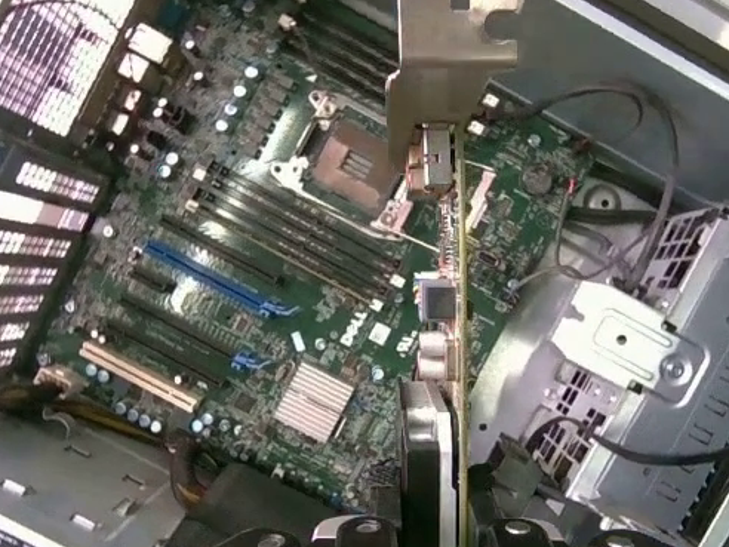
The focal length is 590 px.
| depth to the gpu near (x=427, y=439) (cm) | 13.1 |
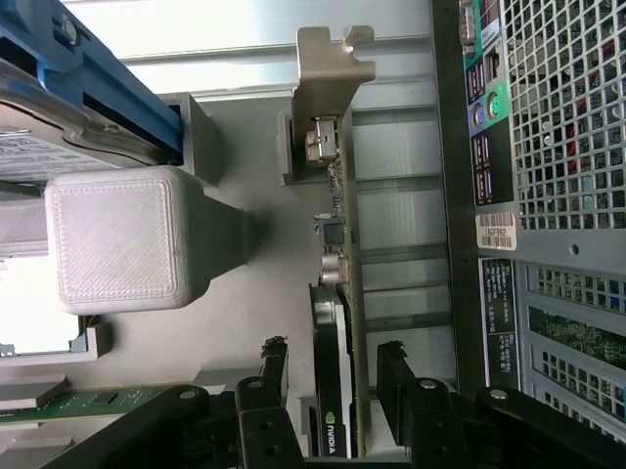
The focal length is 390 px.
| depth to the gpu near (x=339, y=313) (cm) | 14.1 |
